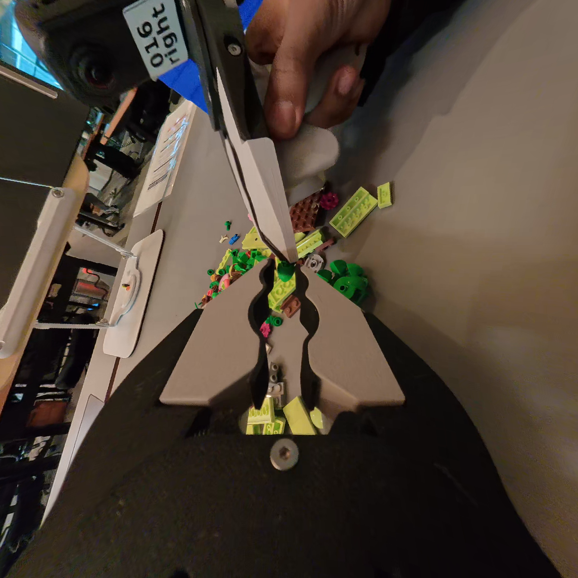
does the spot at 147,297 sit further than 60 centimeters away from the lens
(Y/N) N
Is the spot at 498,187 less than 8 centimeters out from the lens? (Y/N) N
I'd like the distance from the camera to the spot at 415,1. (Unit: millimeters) ~156 millimeters
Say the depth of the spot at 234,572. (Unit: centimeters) ~3.7 centimeters
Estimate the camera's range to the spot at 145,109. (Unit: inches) ~82.4 inches
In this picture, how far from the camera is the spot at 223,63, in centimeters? ~10.7 centimeters
